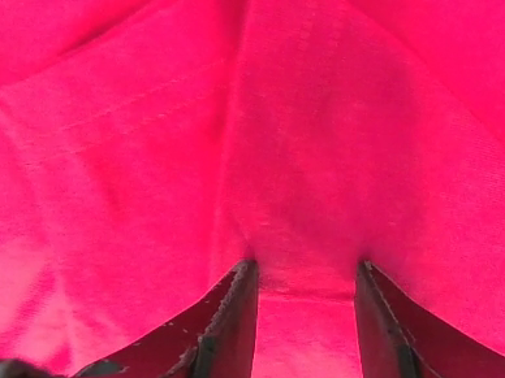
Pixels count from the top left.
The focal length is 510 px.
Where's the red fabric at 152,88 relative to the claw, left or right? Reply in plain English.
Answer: Relative to the gripper, the red fabric at 152,88 is on the left.
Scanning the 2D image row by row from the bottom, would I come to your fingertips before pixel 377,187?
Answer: Yes.
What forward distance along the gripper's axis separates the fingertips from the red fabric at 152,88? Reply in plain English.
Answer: In the pointing direction, the distance still to close between the jaws and the red fabric at 152,88 is 3.4 centimeters.
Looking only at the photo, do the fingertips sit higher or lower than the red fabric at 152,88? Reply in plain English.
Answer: The fingertips are lower in the photo.
